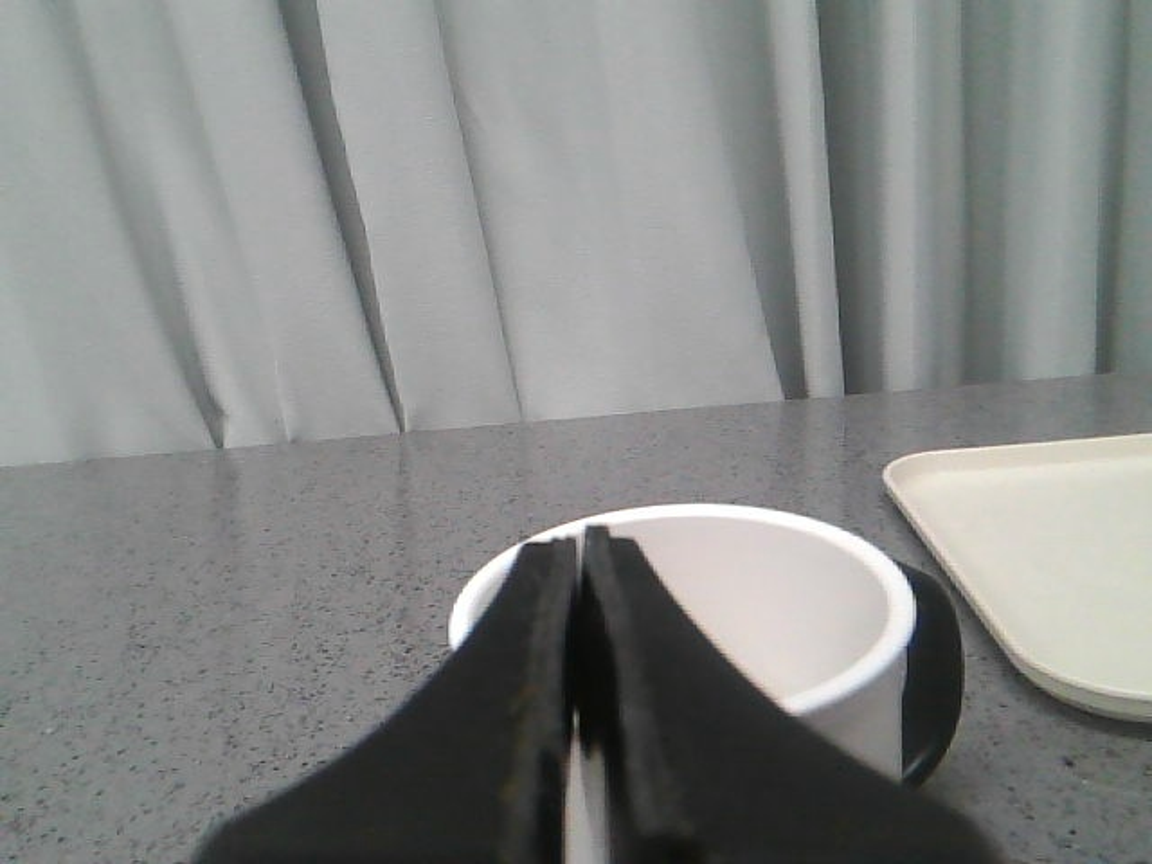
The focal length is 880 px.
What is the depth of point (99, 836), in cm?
26.4
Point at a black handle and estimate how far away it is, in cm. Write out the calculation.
Position in the image: (933, 692)
Endpoints: (929, 576), (933, 768)
Size in pixels = sqrt((933 - 929)^2 + (768 - 576)^2) = 192 px
True size ≈ 4.9 cm
Depth = focal length * true size / size in pixels = 880 * 4.9 / 192 = 22.5 cm
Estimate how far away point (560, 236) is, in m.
0.625
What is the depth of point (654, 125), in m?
0.596
